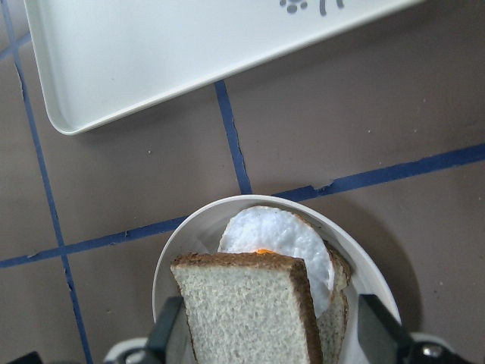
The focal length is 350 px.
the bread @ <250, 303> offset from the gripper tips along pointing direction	83 mm
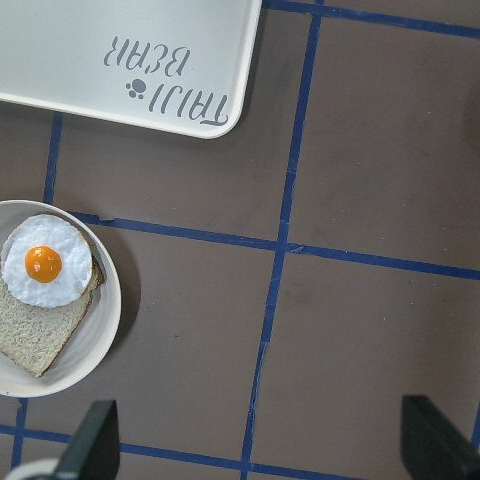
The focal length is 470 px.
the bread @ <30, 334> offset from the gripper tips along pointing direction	308 mm
